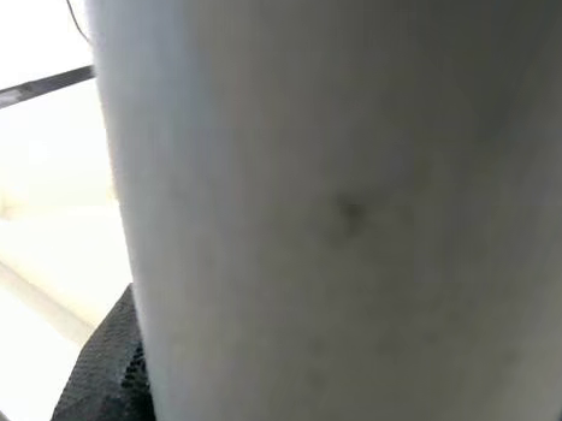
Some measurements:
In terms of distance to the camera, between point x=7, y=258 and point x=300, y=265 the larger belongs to point x=7, y=258.
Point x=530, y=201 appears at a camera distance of 47 millimeters.
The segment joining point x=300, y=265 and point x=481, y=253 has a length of 18 millimeters.
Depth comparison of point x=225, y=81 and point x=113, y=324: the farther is point x=113, y=324.
